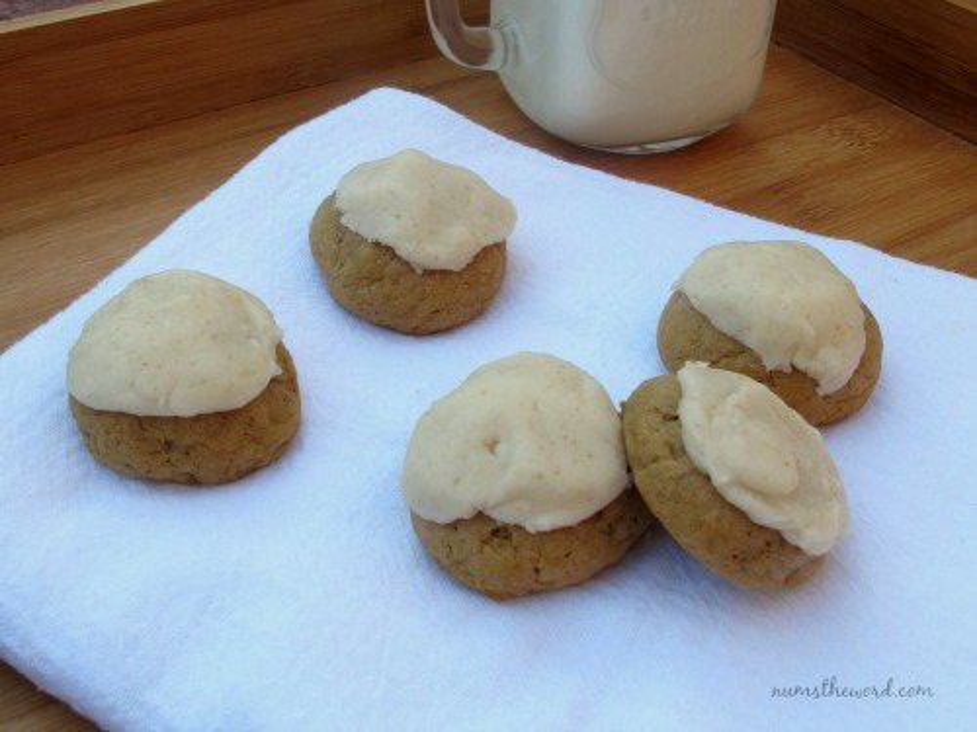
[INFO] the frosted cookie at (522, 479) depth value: 0.346 meters
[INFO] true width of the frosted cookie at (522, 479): 0.054 meters
